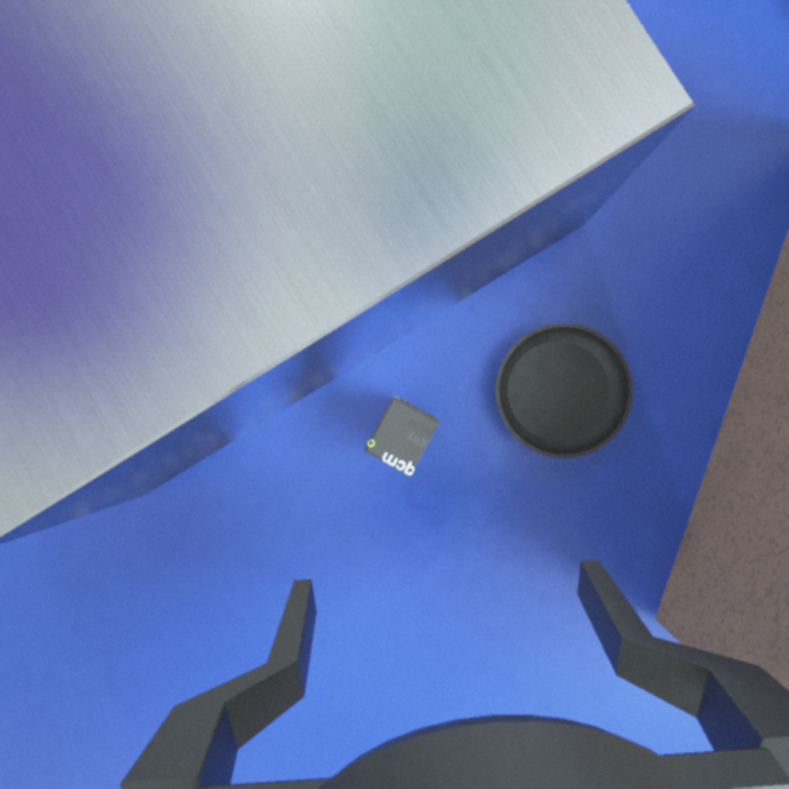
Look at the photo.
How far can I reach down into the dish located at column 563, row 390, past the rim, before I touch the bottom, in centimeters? 0.8
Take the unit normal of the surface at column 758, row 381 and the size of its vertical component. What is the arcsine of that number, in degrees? 0
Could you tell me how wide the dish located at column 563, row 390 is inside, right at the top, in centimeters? 4.8
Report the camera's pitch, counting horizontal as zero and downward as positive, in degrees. 87
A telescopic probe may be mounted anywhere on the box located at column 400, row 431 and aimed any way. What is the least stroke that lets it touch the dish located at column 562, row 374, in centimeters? 2.3
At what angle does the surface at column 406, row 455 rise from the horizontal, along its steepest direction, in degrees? 0
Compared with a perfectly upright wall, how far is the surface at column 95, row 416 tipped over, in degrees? 90
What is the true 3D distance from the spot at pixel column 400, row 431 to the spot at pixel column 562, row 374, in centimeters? 8.1
